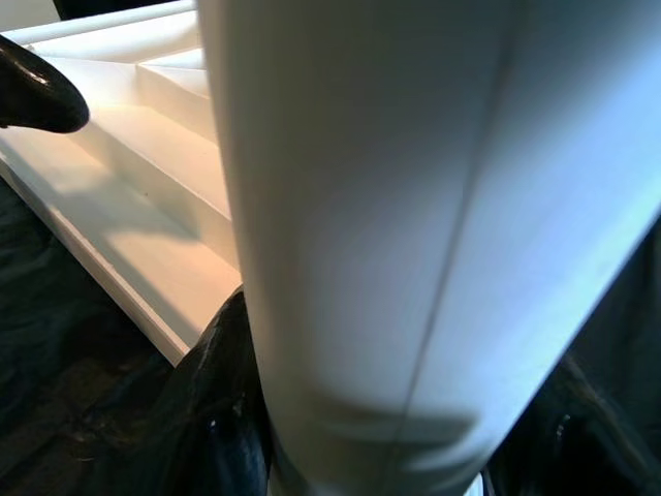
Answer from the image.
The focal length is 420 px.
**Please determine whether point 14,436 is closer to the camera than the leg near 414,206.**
No

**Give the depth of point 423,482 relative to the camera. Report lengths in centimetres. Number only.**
6.1

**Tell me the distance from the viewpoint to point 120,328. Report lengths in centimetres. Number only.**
17.7

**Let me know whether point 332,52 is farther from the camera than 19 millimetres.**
Yes

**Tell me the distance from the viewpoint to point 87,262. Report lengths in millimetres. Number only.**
194

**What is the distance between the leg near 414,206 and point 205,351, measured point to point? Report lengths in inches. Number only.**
1.6

